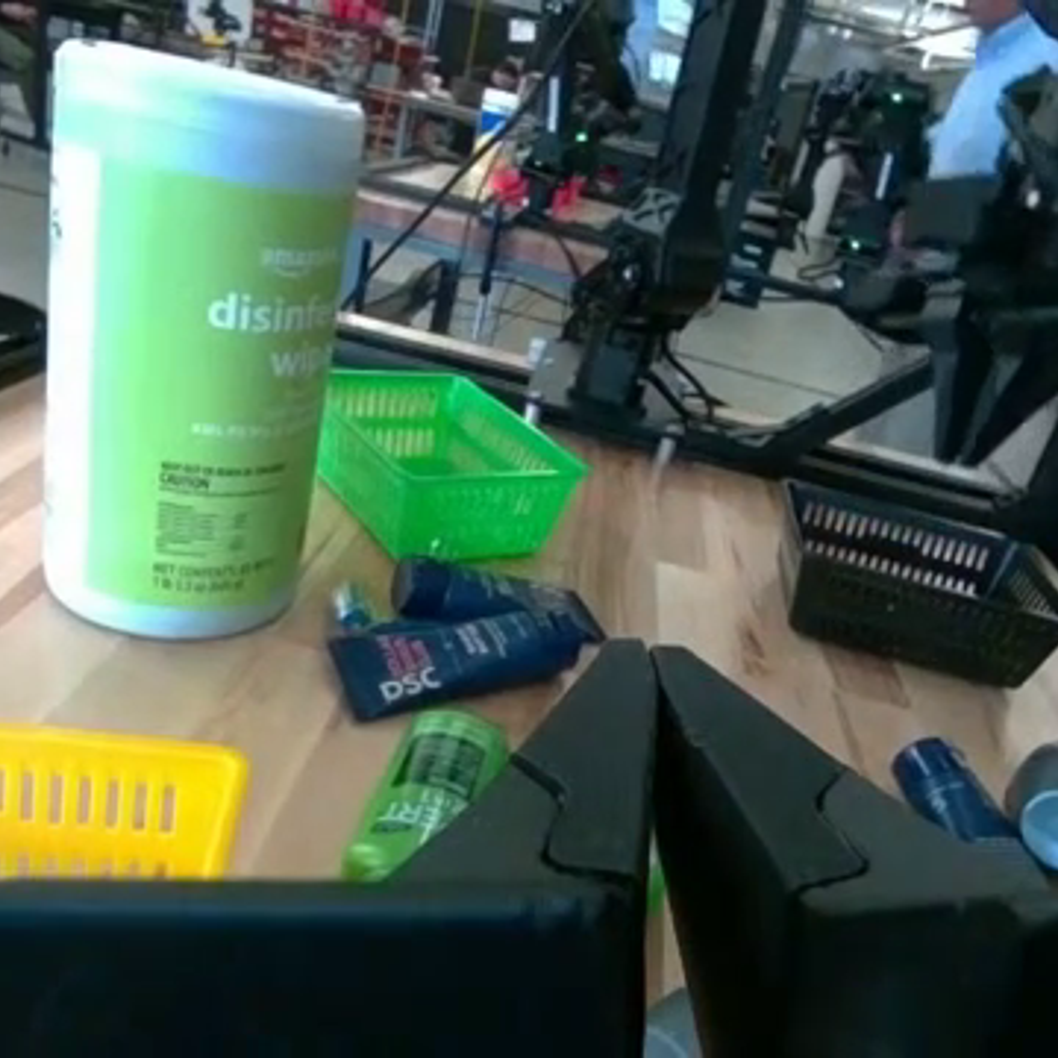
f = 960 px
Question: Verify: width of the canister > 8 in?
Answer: no

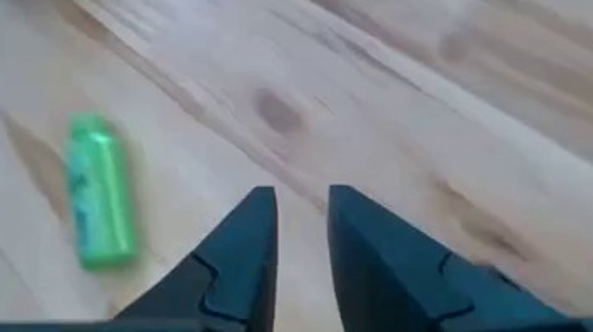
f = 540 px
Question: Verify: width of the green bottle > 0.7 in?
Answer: yes

